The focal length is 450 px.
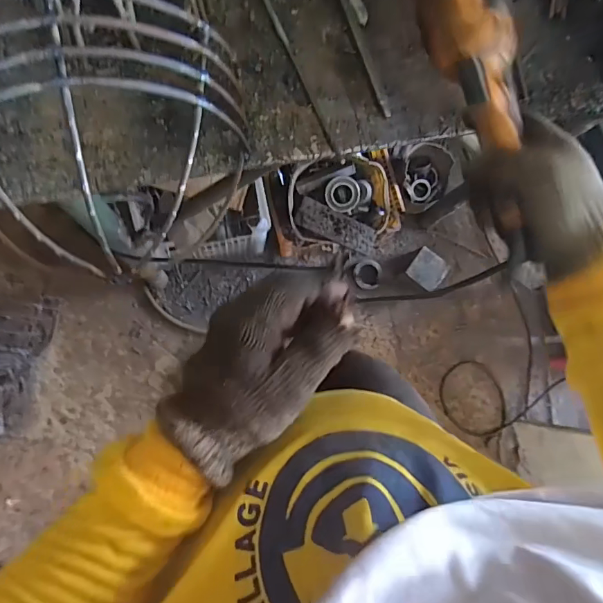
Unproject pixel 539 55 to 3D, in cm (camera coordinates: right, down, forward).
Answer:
(24.9, -25.7, 46.5)

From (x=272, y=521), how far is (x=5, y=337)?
110.3cm

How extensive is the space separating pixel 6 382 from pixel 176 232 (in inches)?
21.66

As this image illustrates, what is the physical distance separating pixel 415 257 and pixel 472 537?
1.089 metres

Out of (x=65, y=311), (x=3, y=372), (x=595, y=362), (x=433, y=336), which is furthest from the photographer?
(x=433, y=336)

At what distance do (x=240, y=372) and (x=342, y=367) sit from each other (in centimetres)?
48.1

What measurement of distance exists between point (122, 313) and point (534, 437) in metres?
1.198

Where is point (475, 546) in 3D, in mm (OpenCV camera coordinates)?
(83, 117, 220)

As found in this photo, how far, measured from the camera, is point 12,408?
3.605 ft

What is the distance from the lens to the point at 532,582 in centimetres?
20.1

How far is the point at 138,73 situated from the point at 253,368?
1.008 feet

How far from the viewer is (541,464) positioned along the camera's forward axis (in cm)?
127.0

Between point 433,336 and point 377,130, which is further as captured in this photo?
point 433,336

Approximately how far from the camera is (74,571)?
256 mm

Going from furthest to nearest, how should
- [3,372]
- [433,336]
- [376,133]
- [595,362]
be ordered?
1. [433,336]
2. [3,372]
3. [376,133]
4. [595,362]

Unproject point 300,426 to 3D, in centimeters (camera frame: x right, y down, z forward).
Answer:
(0.0, 8.9, 32.6)

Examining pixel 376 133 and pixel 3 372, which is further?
pixel 3 372

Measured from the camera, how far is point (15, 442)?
1.171 metres

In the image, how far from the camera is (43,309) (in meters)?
1.178

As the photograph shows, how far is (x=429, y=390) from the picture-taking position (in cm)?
133.5

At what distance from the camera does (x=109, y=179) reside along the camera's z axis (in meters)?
0.391

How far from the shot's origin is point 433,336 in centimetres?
136.7

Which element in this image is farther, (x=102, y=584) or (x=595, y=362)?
(x=595, y=362)
